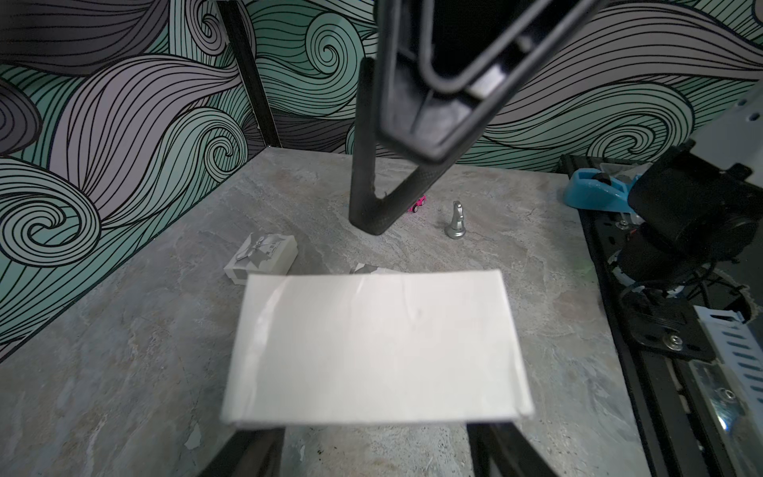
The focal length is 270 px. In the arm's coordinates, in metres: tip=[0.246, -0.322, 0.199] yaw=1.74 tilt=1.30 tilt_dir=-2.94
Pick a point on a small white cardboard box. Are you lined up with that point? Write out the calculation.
Small white cardboard box: at (364, 348)
Going straight down, the gripper lands at: (377, 394)
Error right in the picture ~ 0.001 m
Error up in the picture ~ -0.006 m (measured in the arm's xy plane; from this camera angle, the point appears above the landing spot)
Picture right, in the arm's axes = (cos(yaw), sin(yaw)) = (cos(1.74), sin(1.74)) = (-0.168, 0.986)
Picture up, in the arm's axes = (-sin(yaw), cos(yaw)) = (-0.986, -0.168)
Move = error right * picture right + error up * picture up = 0.001 * (-0.168, 0.986) + (-0.006) * (-0.986, -0.168) = (0.006, 0.002) m
Target = tip + move = (0.246, -0.322) + (0.006, 0.002) = (0.252, -0.320) m
Length of the move = sqrt(0.006**2 + 0.002**2) = 0.006 m
Lined up (within 0.02 m)? 0.006 < 0.02, so yes
